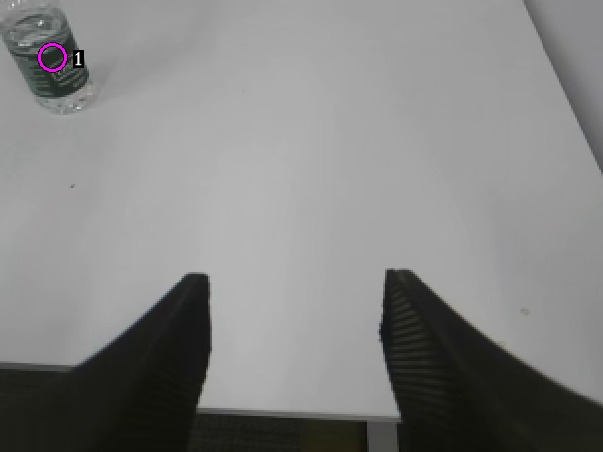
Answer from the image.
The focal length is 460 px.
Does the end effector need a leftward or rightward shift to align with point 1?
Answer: left
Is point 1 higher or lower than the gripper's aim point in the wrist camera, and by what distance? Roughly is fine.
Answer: 20 mm up
